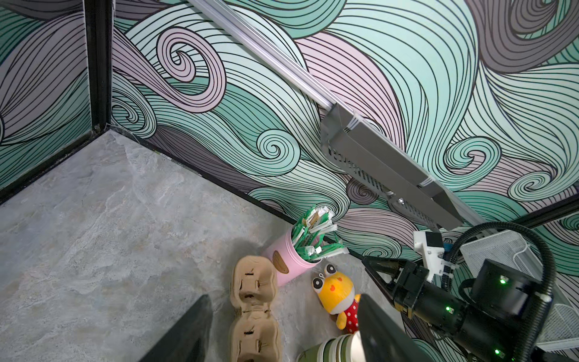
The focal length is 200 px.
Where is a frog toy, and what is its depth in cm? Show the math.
Pixel: (338, 297)
Endpoints: (325, 309), (354, 289)
Apparent span = sqrt((354 - 325)^2 + (309 - 289)^2) = 35 px
Physical span: about 9.9 cm
Depth = focal length * physical span / apparent span = 200 * 9.9 / 35 = 56.6 cm
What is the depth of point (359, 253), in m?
0.875
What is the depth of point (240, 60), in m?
0.454
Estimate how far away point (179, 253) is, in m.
0.467
